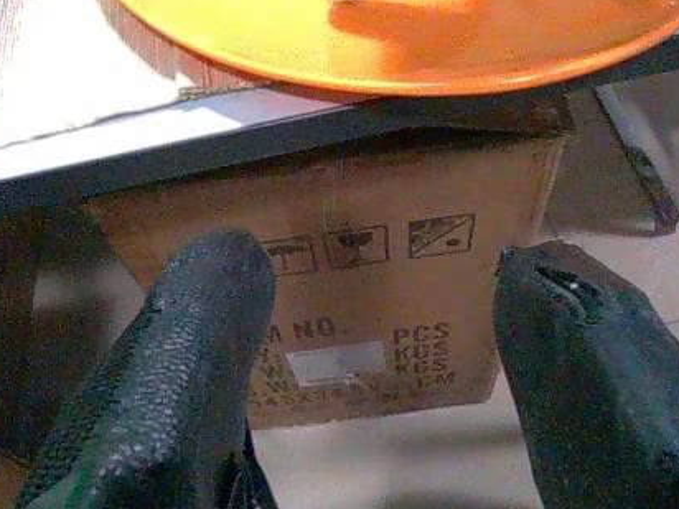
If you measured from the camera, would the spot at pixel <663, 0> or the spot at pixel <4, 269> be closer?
the spot at pixel <663, 0>

